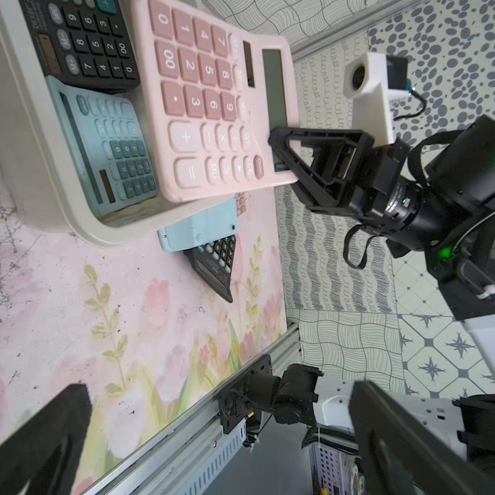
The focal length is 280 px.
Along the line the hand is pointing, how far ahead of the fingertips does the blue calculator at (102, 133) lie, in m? 0.254 m from the fingertips.
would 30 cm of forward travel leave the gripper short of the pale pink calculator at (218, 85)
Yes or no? no
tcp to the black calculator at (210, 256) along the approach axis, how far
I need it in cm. Approximately 35.3 cm.
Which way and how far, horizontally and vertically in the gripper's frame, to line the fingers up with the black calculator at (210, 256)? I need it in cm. The gripper should go 1.7 cm to the left and 15.0 cm down.
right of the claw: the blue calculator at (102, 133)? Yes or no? no
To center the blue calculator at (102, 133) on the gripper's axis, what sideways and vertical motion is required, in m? The sideways and vertical offset from the gripper's axis to the blue calculator at (102, 133) is 0.126 m to the left and 0.050 m up.
